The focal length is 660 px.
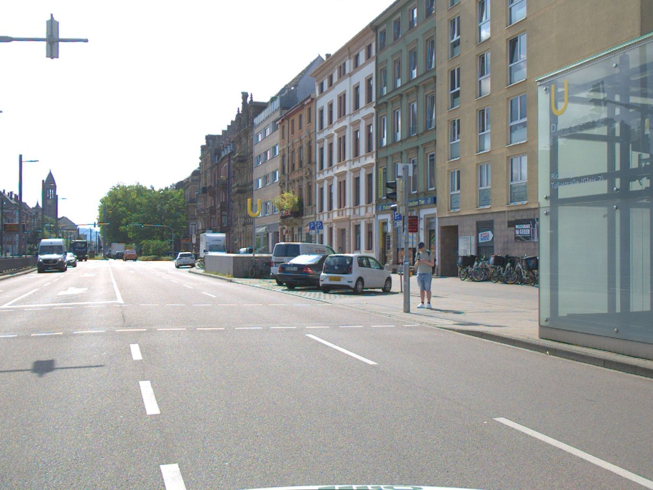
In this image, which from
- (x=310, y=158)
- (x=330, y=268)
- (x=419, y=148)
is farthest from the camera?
(x=310, y=158)

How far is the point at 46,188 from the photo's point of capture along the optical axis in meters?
73.0

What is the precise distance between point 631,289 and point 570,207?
5.81 ft

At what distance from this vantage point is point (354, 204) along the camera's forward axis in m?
52.1

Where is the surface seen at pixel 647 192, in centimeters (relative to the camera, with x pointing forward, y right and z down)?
(914, 449, -69)

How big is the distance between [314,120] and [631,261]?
53.4 m

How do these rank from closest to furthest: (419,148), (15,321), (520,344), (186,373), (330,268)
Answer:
(186,373)
(520,344)
(15,321)
(330,268)
(419,148)

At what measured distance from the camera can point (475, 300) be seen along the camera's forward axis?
21.6 m

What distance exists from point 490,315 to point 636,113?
758 cm

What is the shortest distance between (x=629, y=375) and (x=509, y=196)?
24.8 metres

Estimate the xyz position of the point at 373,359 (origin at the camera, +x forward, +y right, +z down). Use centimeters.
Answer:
(925, 66, 153)

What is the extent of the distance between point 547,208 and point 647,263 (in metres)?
2.25

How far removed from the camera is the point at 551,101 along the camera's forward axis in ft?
36.0

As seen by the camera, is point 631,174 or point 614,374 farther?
point 631,174

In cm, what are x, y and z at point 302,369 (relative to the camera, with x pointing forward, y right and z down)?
(842, -31, 151)

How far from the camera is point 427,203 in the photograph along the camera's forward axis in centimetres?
3976

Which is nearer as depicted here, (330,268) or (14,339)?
(14,339)

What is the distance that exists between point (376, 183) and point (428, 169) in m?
7.53

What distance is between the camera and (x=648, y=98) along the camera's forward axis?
914 centimetres

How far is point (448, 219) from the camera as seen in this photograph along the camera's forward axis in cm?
3750

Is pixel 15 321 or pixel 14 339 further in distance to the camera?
pixel 15 321

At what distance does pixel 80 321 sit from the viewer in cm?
1350

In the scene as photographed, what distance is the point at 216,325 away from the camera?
42.0 feet
